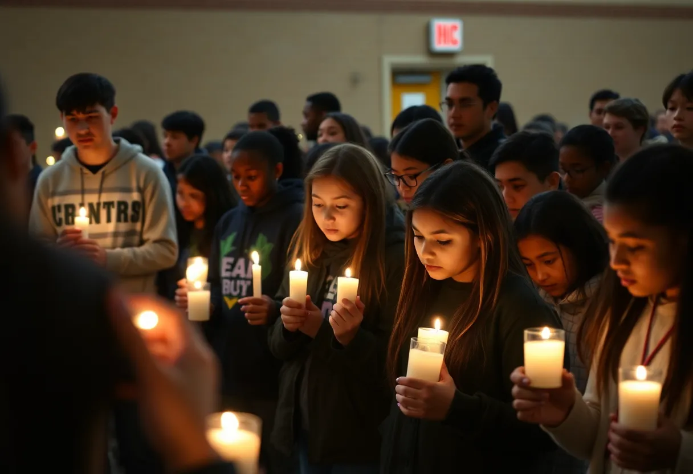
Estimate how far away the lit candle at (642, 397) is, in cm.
140.0
